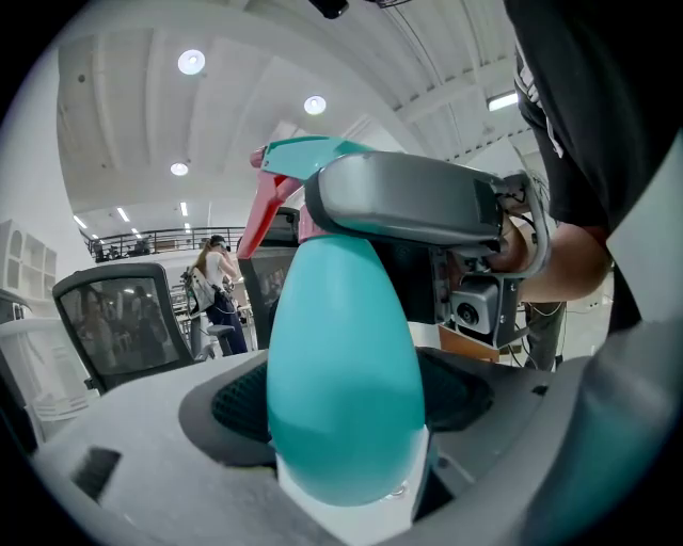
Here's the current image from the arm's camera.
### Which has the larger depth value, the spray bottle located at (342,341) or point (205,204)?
Point (205,204).

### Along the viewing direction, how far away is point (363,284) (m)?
0.085 m.

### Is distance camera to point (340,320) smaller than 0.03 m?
No.

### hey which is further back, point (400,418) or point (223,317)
Point (223,317).

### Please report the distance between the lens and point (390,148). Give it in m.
3.295 m.

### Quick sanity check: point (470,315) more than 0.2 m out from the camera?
No.

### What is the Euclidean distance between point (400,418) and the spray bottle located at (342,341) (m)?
0.049 m.

